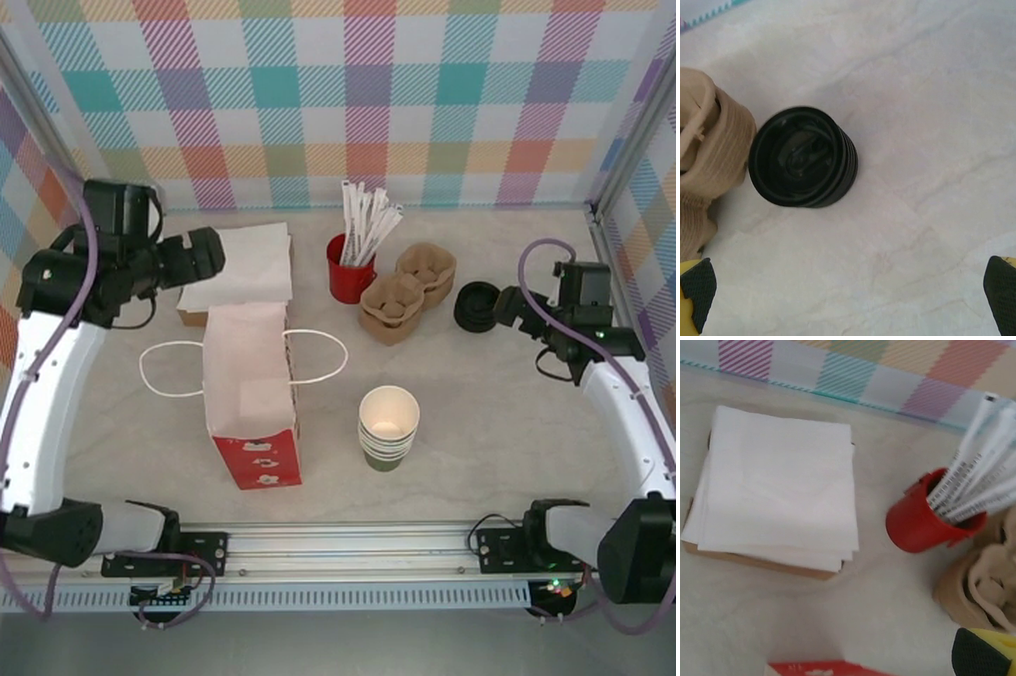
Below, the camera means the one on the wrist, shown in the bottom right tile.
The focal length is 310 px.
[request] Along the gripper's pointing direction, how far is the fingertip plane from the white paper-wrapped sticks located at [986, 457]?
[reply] 0.319 metres.
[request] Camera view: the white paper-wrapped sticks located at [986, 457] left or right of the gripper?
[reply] Right.
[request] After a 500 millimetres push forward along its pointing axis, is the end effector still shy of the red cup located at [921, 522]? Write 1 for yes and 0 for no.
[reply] 0
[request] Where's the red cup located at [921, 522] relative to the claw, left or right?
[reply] Right.
